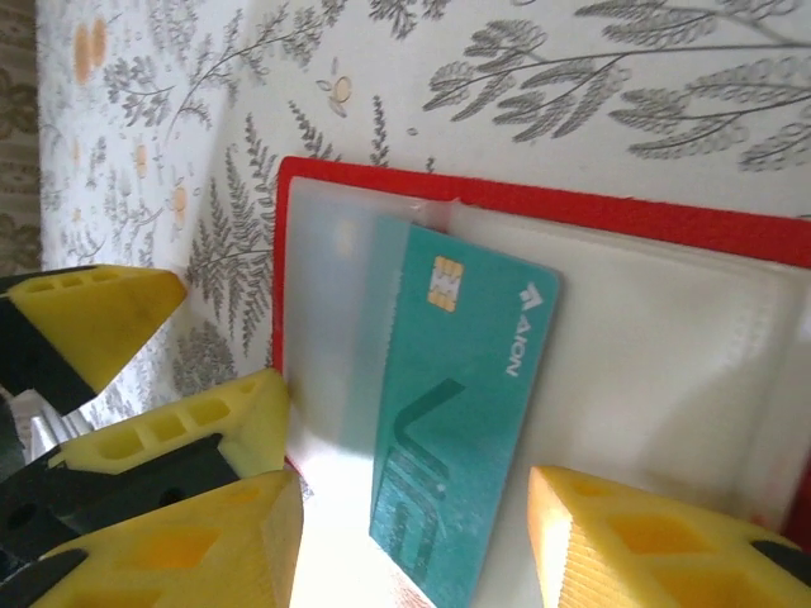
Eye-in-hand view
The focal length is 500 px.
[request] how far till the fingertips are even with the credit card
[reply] Around 0.023 m.
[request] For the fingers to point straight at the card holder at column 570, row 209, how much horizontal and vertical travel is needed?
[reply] Right: 0.031 m / up: 0.047 m.
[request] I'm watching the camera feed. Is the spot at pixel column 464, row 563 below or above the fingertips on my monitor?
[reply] Below.
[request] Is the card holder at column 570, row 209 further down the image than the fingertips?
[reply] No.
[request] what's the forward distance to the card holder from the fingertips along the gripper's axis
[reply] Around 0.026 m.
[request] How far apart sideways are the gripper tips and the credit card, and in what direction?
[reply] Right: 0.011 m.
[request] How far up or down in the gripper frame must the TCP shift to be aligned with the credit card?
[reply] Up: 0.003 m.
